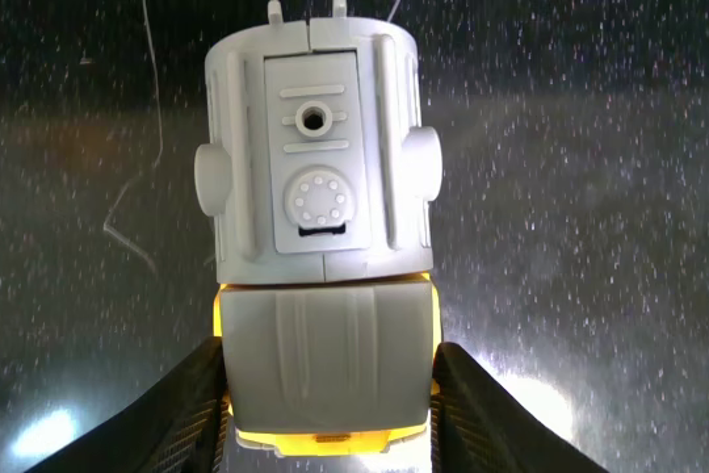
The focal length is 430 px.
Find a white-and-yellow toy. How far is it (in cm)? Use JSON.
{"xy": [318, 172], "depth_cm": 7.5}
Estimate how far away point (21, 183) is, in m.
0.15
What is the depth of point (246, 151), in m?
0.08
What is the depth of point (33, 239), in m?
0.15
